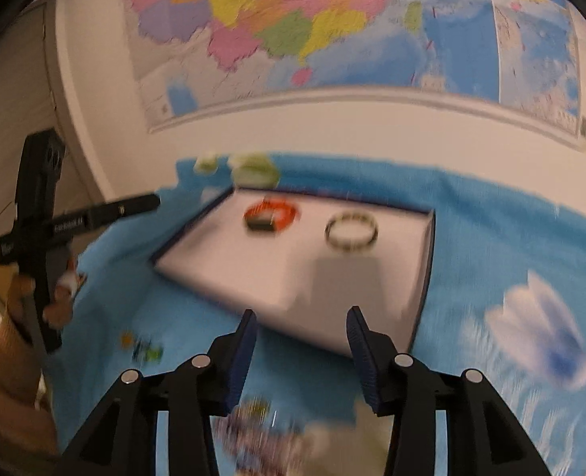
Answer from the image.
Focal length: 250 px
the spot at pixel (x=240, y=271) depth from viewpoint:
0.27 metres.
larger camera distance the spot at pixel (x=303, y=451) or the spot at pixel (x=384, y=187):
The spot at pixel (x=384, y=187).
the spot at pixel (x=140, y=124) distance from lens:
0.59 metres.
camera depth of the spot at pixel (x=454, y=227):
0.26 metres.
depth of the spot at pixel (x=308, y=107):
0.34 metres.
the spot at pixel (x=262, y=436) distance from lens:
0.13 metres.
